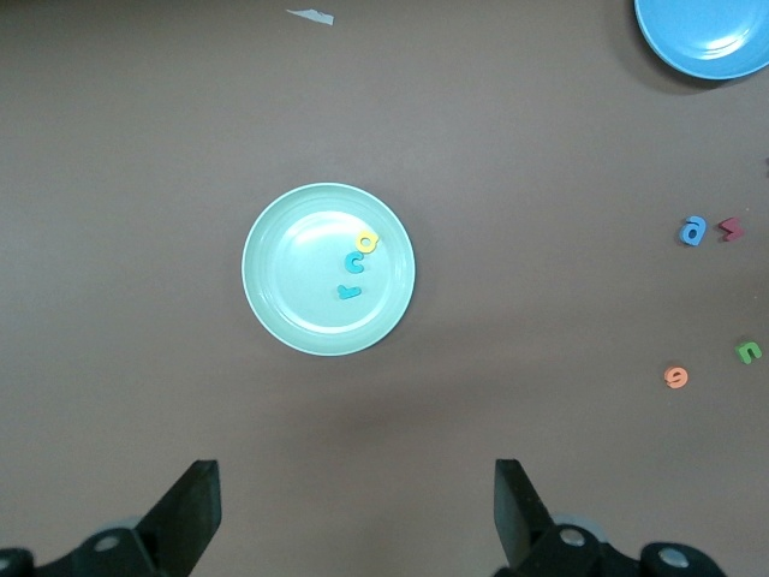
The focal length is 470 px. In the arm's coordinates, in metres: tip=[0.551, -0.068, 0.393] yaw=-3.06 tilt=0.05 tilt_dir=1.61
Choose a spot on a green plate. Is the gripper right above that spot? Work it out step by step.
Green plate: pixel (327, 299)
Spot straight below the gripper: (380, 302)
Error right in the picture ≈ -0.063 m
Error up in the picture ≈ 0.004 m
Picture right, in the arm's axes = (cos(yaw), sin(yaw)) = (cos(-3.06), sin(-3.06)) = (-0.997, -0.082)
Picture up, in the arm's axes = (-sin(yaw), cos(yaw)) = (0.082, -0.997)
Move = error right * picture right + error up * picture up = -0.063 * (-0.997, -0.082) + 0.004 * (0.082, -0.997) = (0.063, 0.001) m
Target = tip + move = (0.551, -0.068) + (0.063, 0.001) = (0.614, -0.067) m
Length of the move = sqrt(0.063^2 + 0.001^2) = 0.063 m
Lined up (within 0.02 m)? 0.063 >= 0.02, so no
